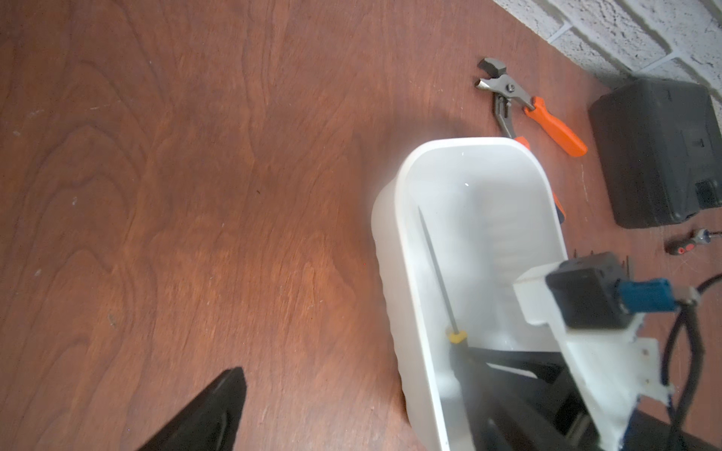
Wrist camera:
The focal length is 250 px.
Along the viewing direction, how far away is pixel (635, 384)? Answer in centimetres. 14.3 cm
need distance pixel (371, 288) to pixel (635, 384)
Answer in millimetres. 170 mm
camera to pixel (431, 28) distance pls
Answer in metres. 0.296 m
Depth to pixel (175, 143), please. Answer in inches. 7.2 in
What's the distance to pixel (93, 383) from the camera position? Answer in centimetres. 15.0 cm
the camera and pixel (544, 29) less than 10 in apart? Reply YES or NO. NO
